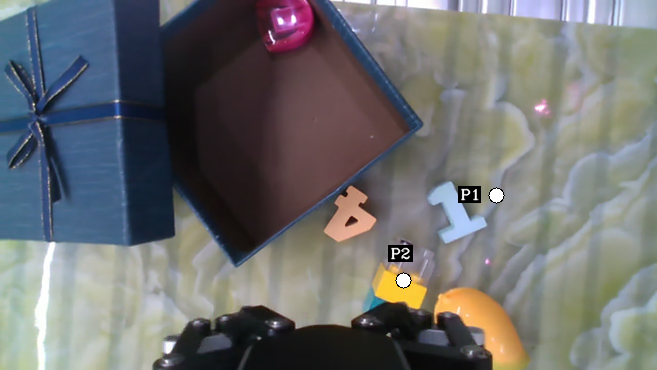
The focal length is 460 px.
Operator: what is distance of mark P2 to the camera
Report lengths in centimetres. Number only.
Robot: 32.0
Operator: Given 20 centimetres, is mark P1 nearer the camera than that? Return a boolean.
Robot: False
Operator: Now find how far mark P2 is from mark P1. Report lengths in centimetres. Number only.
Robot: 9.7
